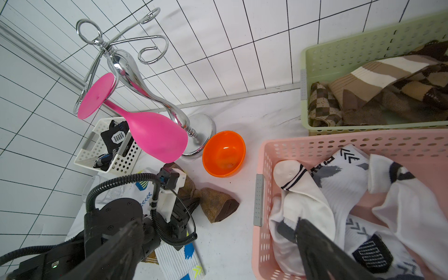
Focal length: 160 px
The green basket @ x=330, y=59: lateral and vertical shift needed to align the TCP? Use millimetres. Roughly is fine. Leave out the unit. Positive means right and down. 267, -81
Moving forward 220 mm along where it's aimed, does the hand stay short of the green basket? Yep
